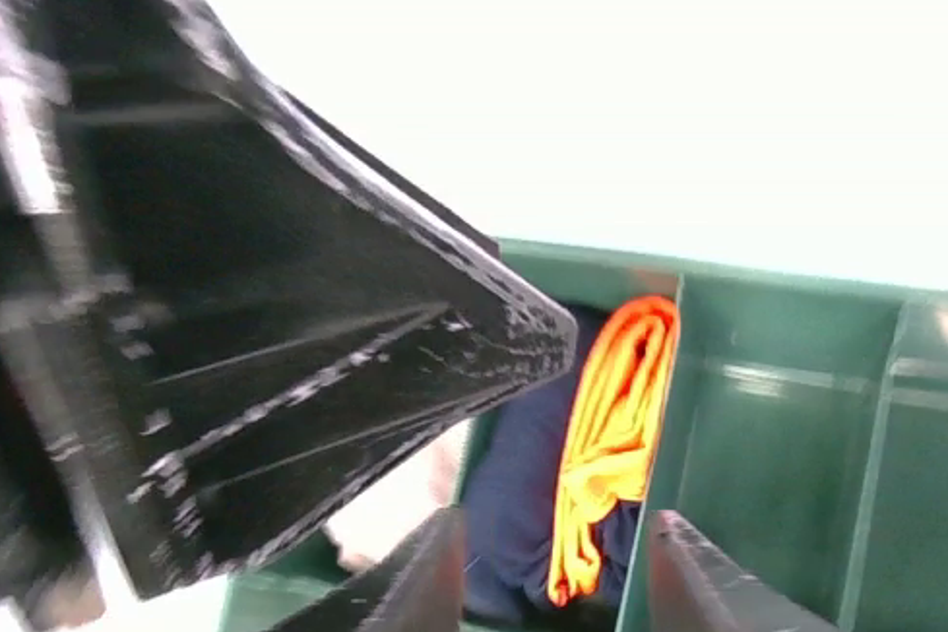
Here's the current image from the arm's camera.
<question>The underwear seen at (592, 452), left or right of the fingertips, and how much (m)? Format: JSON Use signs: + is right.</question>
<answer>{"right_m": 0.011}</answer>
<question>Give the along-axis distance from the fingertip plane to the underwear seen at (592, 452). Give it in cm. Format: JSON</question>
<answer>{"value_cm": 6.6}</answer>
